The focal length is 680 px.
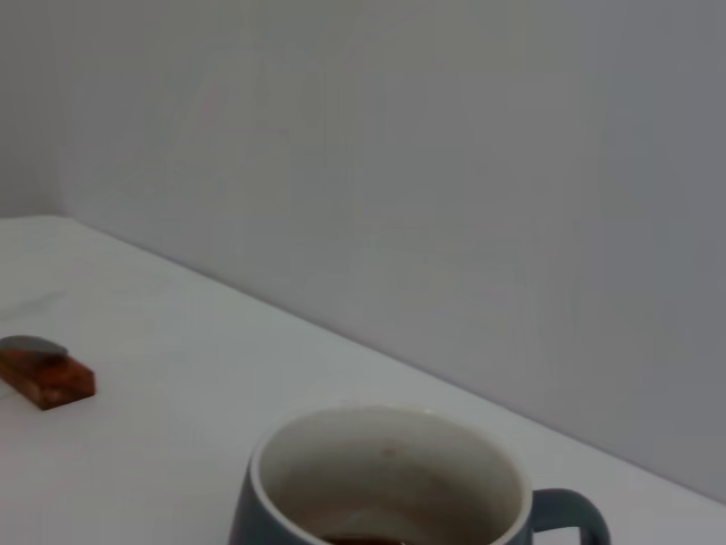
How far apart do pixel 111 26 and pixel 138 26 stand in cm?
4.2

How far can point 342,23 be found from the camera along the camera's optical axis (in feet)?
1.522

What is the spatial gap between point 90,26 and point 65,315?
0.970 feet

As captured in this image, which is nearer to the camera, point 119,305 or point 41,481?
point 41,481

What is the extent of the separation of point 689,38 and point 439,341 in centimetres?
23.1

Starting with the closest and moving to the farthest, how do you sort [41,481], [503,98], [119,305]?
[41,481] < [503,98] < [119,305]

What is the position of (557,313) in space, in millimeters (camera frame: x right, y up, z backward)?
(109, -23, -402)

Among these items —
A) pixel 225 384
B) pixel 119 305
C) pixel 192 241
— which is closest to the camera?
pixel 225 384

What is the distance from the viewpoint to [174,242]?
0.644 metres

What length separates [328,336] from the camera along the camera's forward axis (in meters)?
0.528

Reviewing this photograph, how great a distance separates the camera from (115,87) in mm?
651

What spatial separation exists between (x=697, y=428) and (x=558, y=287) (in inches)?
4.06

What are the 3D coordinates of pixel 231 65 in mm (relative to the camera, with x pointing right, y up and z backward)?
(-109, 164, -543)

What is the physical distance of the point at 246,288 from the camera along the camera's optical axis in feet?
1.932

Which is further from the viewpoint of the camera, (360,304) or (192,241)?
(192,241)

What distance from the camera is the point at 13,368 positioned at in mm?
422

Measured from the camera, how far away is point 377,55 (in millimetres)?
449

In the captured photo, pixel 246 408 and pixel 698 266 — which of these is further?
pixel 246 408

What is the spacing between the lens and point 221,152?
573 mm

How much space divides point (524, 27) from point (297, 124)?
0.189 meters

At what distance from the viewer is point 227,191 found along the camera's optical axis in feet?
1.900

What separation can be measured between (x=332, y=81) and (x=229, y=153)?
0.132 meters

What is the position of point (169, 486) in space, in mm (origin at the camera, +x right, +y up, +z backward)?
(-103, -109, -356)
